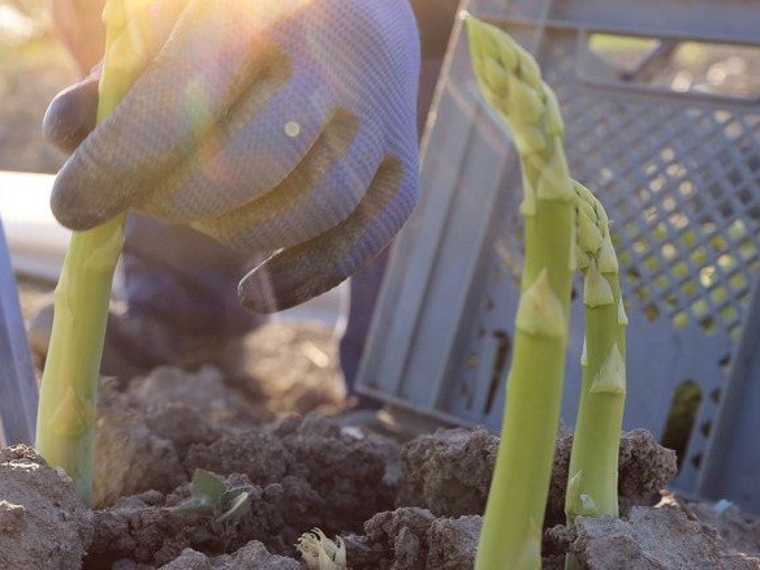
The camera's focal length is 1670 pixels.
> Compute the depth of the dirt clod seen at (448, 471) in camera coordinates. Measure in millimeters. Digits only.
686
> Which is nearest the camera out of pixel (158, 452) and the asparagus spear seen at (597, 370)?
asparagus spear seen at (597, 370)
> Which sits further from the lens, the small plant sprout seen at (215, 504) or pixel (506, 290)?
pixel (506, 290)
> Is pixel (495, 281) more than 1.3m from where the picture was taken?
no
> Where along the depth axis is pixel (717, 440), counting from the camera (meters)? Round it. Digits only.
0.87
